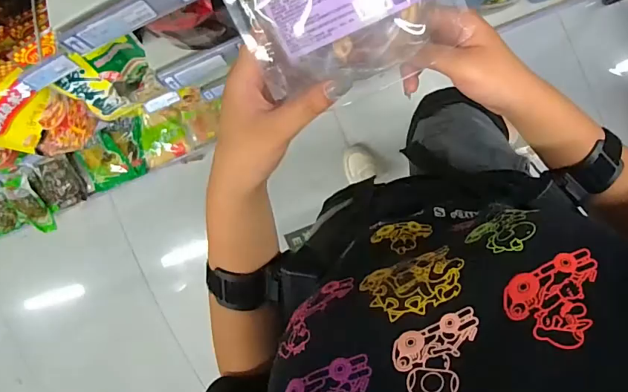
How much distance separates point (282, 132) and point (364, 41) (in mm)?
77

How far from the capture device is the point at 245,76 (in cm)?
29.1

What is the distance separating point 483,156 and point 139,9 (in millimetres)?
449

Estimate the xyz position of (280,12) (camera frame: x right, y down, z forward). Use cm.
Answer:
(-2.3, -11.3, 27.0)

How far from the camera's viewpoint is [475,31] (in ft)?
0.961

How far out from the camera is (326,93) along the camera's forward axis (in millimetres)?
276

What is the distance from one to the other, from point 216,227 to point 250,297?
0.216 ft

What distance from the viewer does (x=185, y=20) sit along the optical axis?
486 mm

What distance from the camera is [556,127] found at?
307 mm

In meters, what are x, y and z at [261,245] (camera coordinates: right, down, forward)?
(-0.040, 0.039, 0.351)

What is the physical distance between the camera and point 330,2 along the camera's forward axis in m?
0.259

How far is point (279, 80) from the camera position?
0.302 m

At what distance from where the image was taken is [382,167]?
1352 mm

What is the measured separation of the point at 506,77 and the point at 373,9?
112 mm

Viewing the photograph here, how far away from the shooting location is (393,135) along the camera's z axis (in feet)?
4.165

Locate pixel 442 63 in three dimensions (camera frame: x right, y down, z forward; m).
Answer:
(0.088, -0.089, 0.294)
